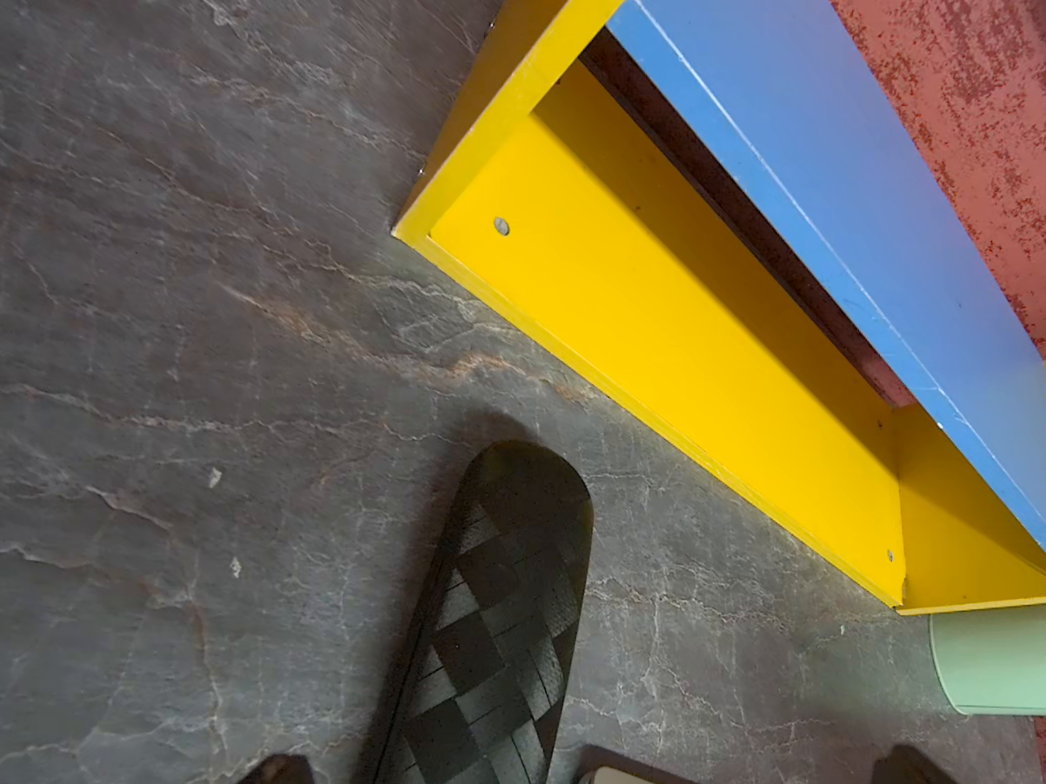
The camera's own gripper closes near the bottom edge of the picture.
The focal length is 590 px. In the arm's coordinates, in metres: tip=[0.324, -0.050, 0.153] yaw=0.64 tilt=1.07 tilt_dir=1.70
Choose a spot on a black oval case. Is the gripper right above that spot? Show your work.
Black oval case: at (486, 694)
Where the gripper would land: (298, 744)
Gap right in the image ≈ 0.046 m
Gap up in the image ≈ 0.015 m
Image right, in the arm's axes = (cos(yaw), sin(yaw)) = (cos(0.64), sin(0.64)) = (0.802, 0.597)
Image up, in the arm's axes = (-sin(yaw), cos(yaw)) = (-0.597, 0.802)
Move = gap right × image right + gap up × image up = 0.046 × (0.802, 0.597) + 0.015 × (-0.597, 0.802) = (0.028, 0.039) m
Target = tip + move = (0.324, -0.050) + (0.028, 0.039) = (0.352, -0.011) m
Length of the move = √(0.028² + 0.039²) = 0.048 m
Lined up (within 0.02 m)? 0.048 ≥ 0.02, so no
